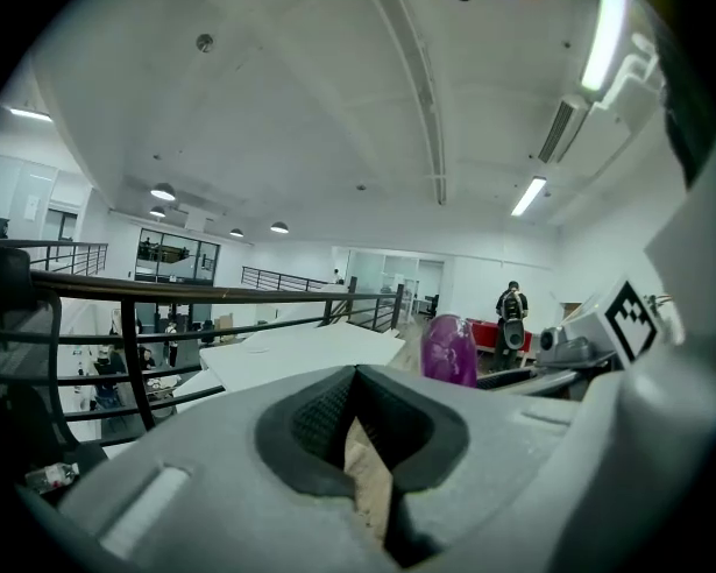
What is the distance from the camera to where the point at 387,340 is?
1.339 m

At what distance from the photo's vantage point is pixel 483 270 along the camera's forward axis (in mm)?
3677

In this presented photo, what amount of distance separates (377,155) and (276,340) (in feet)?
11.851

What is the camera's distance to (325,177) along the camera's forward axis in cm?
393.6

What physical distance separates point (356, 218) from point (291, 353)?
15.831ft

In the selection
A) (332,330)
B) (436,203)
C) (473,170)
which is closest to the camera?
(332,330)

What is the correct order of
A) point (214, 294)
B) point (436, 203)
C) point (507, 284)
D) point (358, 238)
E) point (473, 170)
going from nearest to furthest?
1. point (214, 294)
2. point (473, 170)
3. point (507, 284)
4. point (436, 203)
5. point (358, 238)

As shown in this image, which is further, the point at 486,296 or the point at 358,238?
the point at 358,238

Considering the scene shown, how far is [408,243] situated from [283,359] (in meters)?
4.369

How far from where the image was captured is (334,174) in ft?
12.360

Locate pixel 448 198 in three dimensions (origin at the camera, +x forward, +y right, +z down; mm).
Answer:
(3702, 2196, -2117)

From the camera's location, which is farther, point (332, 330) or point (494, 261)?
point (494, 261)

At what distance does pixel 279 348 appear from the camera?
2.735ft

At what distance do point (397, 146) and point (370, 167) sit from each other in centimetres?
70.7

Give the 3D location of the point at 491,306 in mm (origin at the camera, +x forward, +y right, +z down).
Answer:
(3598, 3186, 497)

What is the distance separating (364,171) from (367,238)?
186.7 centimetres

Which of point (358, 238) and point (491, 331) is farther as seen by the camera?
point (358, 238)

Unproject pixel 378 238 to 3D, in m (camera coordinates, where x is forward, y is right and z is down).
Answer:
(4.828, 0.593, -1.366)

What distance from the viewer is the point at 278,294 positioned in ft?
3.584

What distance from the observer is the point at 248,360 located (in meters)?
0.645

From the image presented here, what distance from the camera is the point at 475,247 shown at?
3.735 meters

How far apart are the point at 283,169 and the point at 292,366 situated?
4.615 m

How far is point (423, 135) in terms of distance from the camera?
7.192ft
